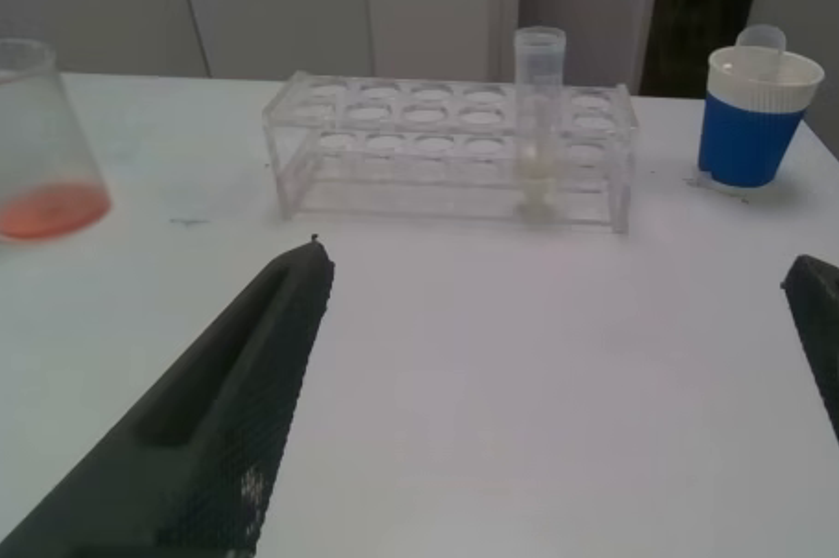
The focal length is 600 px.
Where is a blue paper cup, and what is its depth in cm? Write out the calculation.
Position in the image: (764, 80)
Opposite edges: (752, 186), (769, 49)
Span in pixels = √((769 - 752)² + (186 - 49)²) = 138 px
Real span ≈ 9.7 cm
Depth = focal length · real span / span in pixels = 600 · 9.7 / 138 = 42.2 cm
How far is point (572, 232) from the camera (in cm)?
41.2
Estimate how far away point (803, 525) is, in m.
0.250
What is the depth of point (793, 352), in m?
0.329
